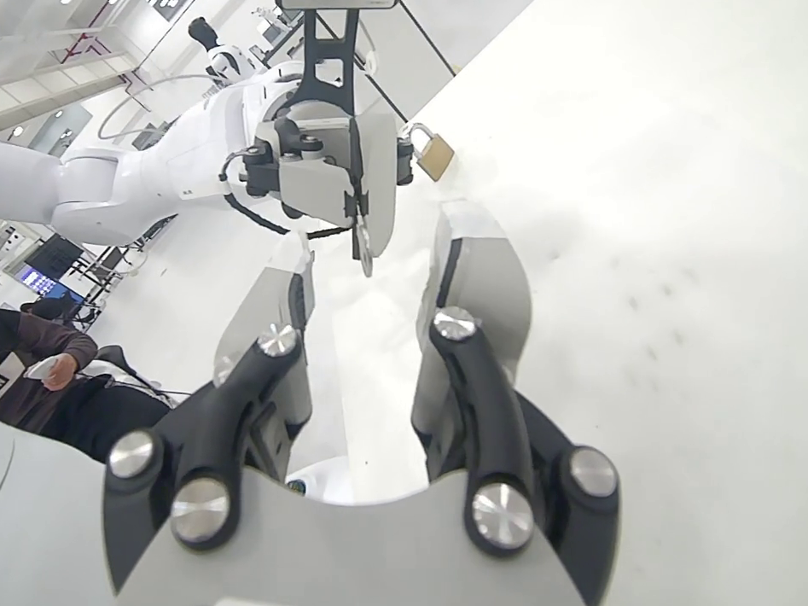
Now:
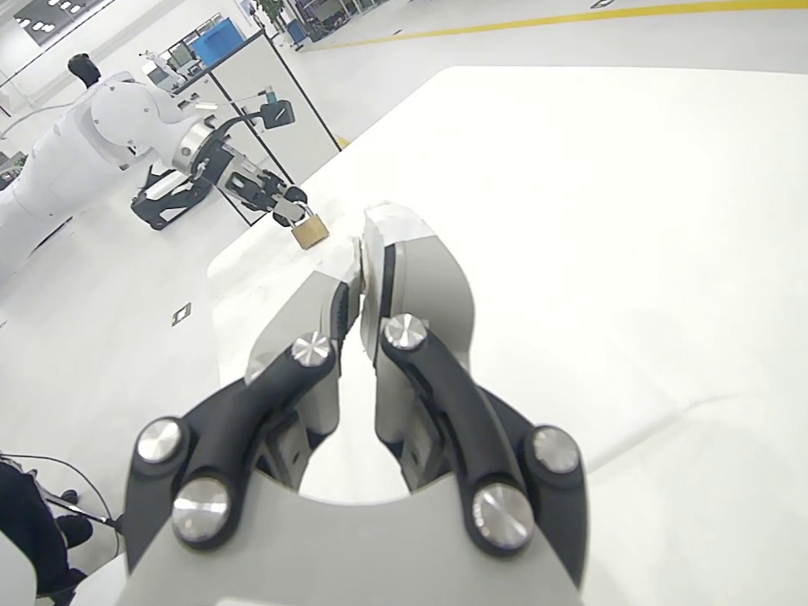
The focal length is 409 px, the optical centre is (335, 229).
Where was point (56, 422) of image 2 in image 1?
[201, 363]
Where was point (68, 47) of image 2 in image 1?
[191, 17]
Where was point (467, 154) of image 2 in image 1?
[672, 29]
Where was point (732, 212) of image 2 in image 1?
out of view
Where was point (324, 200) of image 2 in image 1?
[451, 124]
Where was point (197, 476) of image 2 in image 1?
on the gripper
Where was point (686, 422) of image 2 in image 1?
out of view
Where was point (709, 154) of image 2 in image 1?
out of view
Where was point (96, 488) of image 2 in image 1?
hidden
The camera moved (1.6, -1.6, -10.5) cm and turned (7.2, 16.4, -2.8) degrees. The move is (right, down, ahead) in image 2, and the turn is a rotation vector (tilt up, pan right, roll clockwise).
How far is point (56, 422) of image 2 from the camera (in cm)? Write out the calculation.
Match in image 1: (201, 363)
Lens distortion: too large to triangulate
Depth by eye ≈ 221.2 cm
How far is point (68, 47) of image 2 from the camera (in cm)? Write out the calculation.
Match in image 1: (191, 17)
Lens distortion: too large to triangulate
Depth by eye ≈ 543.7 cm
